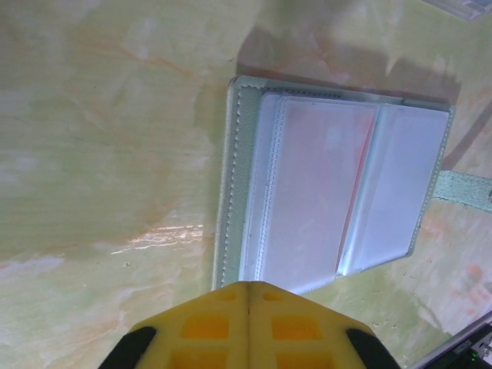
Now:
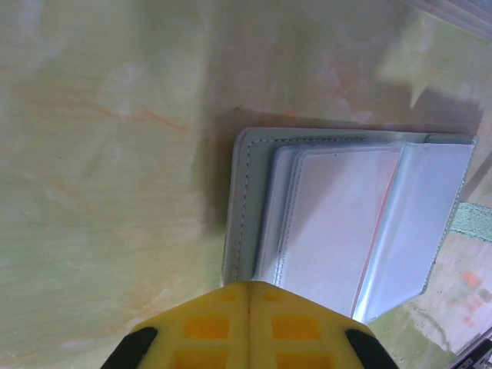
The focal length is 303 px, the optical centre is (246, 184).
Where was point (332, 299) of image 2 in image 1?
[318, 242]
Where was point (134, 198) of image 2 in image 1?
[149, 127]
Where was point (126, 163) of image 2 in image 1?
[143, 97]
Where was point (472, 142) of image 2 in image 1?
[448, 111]
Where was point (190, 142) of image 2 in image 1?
[193, 85]
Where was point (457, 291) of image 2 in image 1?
[448, 264]
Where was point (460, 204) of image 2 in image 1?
[441, 172]
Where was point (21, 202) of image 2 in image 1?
[67, 119]
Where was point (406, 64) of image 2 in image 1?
[379, 34]
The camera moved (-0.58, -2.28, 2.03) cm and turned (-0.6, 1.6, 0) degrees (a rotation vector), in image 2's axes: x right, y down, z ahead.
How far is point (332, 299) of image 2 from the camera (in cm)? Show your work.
Match in image 1: (318, 242)
Lens distortion: small
With the camera's turn undone = (318, 242) rotated by (0.6, -1.6, 0) degrees = (309, 238)
Shift in y = 238 − 299 = -61 px
Pixels from centre = 238 − 184 = 54 px
Depth = (focal length × move down − pixels from centre × move ahead) ÷ shift = (303 × (-2.28) − 54 × 2.03) ÷ (-61) = (-690.84 − 109.62) ÷ (-61) = -800.46 ÷ (-61) = 13.1 cm
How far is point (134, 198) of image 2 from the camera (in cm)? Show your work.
Match in image 1: (149, 127)
Lens distortion: small
With the camera's turn undone = (149, 127) rotated by (0.6, -1.6, 0) degrees = (139, 123)
Shift in y = 123 − 198 = -75 px
Pixels from centre = 123 − 184 = -61 px
Depth = (focal length × move down − pixels from centre × move ahead) ÷ shift = (303 × (-2.28) − (-61) × 2.03) ÷ (-75) = (-690.84 − (-123.83)) ÷ (-75) = -567.01 ÷ (-75) = 7.6 cm
